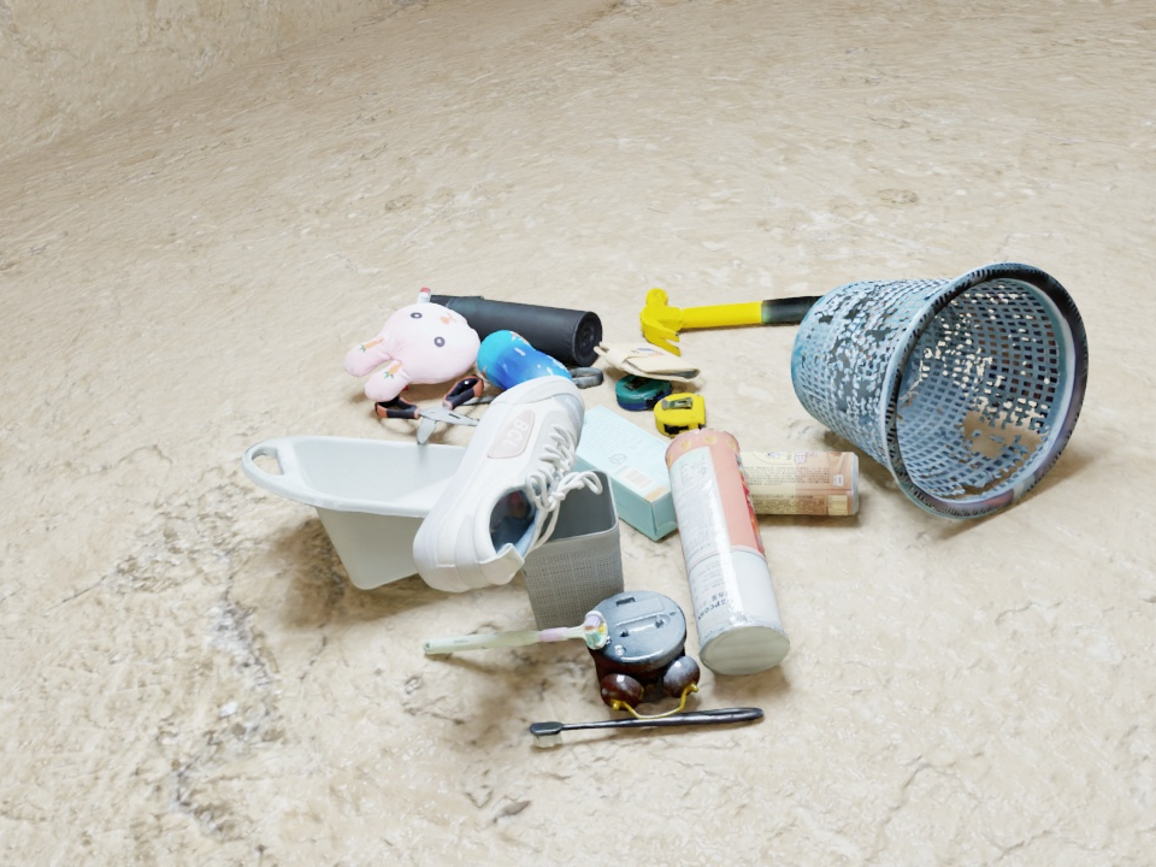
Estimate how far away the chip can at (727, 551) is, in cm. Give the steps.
Edges: (707, 428), (747, 675)
Real size parallel to the image plane ≈ 21.1 cm
Size in pixels = sqrt((747 - 707)^2 + (675 - 428)^2) = 250 px
Focal length ≈ 1100 px
Depth = focal length * real size / size in pixels = 1100 * 21.1 / 250 = 92.8 cm
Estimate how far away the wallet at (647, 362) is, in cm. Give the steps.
Edges: (596, 351), (699, 369)
Real size parallel to the image plane ≈ 11.9 cm
Size in pixels = sqrt((699 - 596)^2 + (369 - 351)^2) = 105 px
Depth = focal length * real size / size in pixels = 1100 * 11.9 / 105 = 124.7 cm
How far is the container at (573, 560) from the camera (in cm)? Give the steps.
Edges: (568, 494), (579, 623)
Real size parallel to the image plane ≈ 11.2 cm
Size in pixels = sqrt((579 - 568)^2 + (623 - 494)^2) = 129 px
Depth = focal length * real size / size in pixels = 1100 * 11.2 / 129 = 95.5 cm
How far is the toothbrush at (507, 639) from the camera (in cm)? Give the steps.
Edges: (425, 643), (608, 634)
Real size parallel to the image plane ≈ 15.2 cm
Size in pixels = sqrt((608 - 425)^2 + (643 - 634)^2) = 183 px
Depth = focal length * real size / size in pixels = 1100 * 15.2 / 183 = 91.4 cm
